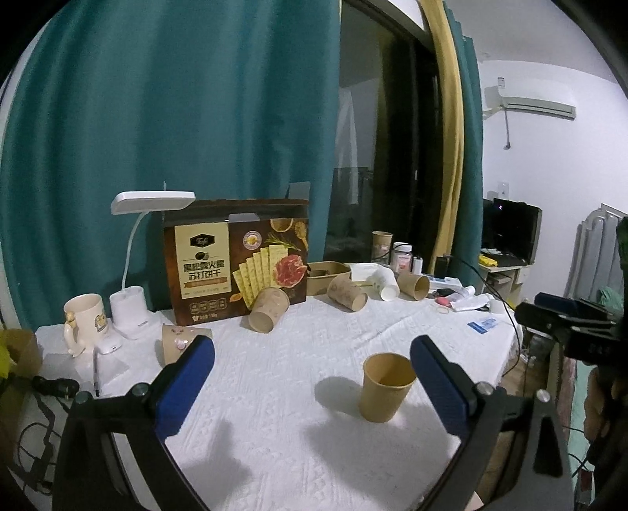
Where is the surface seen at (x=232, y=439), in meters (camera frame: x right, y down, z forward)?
(-0.098, 0.212, 0.232)

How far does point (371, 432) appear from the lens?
255 millimetres

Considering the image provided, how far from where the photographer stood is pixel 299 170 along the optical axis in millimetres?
627

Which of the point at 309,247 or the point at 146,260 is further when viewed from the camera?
the point at 309,247

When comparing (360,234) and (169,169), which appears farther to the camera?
(360,234)

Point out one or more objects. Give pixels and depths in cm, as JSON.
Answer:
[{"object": "white tablecloth", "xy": [274, 393], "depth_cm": 32.1}, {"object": "plain brown paper cup", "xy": [385, 386], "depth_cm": 24.2}]

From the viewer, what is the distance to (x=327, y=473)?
0.641 ft

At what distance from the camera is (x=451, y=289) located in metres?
0.679

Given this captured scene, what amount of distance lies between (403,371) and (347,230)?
4.422 ft

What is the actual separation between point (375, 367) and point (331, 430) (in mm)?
105

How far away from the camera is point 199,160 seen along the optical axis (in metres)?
0.489

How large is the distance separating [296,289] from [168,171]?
429mm

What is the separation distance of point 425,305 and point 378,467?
0.501 metres

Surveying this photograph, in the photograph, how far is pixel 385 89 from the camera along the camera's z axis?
3.897ft

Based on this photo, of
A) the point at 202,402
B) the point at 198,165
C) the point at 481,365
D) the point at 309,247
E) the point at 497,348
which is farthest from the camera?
the point at 309,247

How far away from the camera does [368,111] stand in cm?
132.8

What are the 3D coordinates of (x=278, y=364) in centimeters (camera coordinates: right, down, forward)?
(-5.5, 16.5, 38.8)

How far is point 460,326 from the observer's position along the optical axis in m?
0.503
